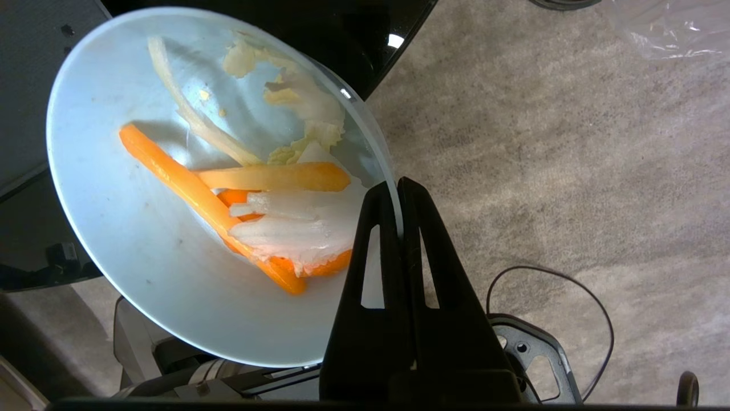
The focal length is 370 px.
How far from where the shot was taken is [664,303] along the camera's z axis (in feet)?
2.843

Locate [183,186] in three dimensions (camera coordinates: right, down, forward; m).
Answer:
(-0.067, -0.007, 0.133)

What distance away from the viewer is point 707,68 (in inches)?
25.22

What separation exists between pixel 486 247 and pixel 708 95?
0.485 meters

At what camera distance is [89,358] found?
3.179ft

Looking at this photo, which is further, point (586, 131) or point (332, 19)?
point (586, 131)

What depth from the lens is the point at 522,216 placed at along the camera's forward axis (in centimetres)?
76.9

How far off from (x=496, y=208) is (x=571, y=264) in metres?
0.238

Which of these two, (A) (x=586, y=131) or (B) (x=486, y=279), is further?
(B) (x=486, y=279)

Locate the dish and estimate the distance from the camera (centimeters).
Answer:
(171,228), 15.4 centimeters

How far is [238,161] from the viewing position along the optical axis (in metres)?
0.140

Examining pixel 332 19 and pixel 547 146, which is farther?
pixel 547 146

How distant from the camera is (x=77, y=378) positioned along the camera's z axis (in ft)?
3.288

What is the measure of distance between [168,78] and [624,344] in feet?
3.773

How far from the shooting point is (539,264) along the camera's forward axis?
2.688 feet

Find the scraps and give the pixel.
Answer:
[268, 216]

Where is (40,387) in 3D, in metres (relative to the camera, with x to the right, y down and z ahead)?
(-0.905, 0.503, 1.005)

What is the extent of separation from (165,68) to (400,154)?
61.1 cm

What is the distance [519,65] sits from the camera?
646mm
